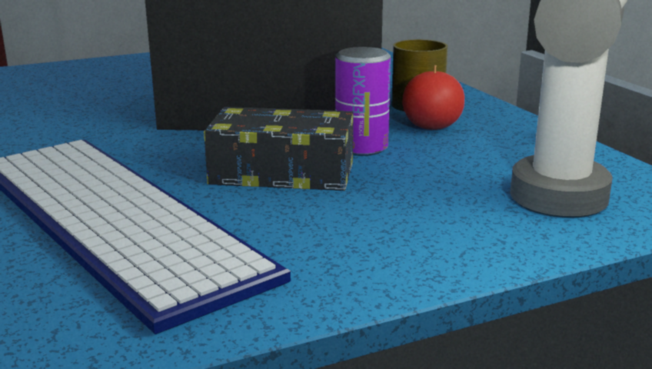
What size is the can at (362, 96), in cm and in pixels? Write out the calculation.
Real size ≈ 13.1 cm
Endpoints: (362, 47), (362, 155)
Size in the image = 155 - 47 = 108 px
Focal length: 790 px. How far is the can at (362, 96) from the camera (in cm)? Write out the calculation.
Distance = focal length · real size / size in the image = 790 · 13.1 / 108 = 95.8 cm
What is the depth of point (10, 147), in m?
1.00
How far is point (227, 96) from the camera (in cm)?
104.3
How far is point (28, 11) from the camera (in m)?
4.39
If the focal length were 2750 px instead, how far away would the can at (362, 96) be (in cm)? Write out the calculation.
Distance = focal length · real size / size in the image = 2750 · 13.1 / 108 = 333.6 cm
